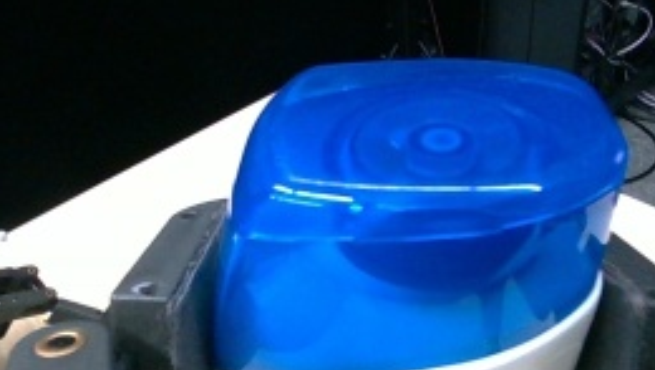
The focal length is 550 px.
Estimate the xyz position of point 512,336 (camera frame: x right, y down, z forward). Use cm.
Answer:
(2.3, 1.9, 6.8)

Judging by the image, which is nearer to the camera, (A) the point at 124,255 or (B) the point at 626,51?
(A) the point at 124,255

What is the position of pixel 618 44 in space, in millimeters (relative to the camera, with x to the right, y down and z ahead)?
(777, -376, 1469)

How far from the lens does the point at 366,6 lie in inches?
55.67

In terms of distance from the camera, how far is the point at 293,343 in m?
0.069

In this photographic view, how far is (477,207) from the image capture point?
0.062 meters

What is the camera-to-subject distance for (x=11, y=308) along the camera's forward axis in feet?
1.149

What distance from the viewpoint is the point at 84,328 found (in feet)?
0.221

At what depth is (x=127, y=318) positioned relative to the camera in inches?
2.70

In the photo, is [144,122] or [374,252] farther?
[144,122]

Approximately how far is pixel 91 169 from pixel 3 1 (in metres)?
0.338

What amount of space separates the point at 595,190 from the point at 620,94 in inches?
66.54

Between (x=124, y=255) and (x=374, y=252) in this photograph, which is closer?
(x=374, y=252)

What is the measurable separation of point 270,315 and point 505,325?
0.096ft

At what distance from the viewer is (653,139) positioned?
1.527 meters

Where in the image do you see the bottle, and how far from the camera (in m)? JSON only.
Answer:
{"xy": [421, 313], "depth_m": 0.065}

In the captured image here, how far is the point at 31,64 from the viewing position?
92.7cm
